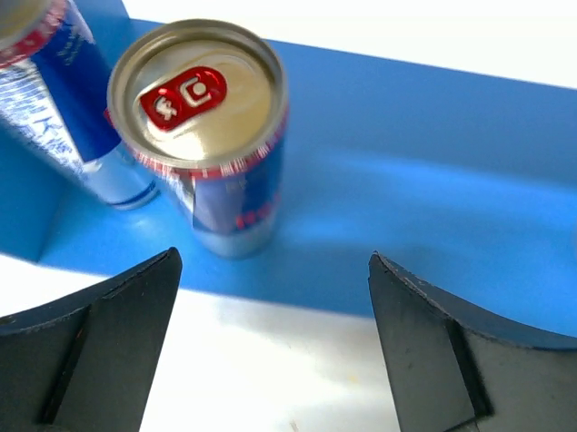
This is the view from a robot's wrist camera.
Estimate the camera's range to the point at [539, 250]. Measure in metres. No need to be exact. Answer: 0.23 m
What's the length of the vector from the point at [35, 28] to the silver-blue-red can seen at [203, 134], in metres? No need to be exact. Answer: 0.07 m
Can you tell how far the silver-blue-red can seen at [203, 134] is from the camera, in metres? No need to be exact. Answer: 0.10 m
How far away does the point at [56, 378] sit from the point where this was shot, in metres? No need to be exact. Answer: 0.07 m
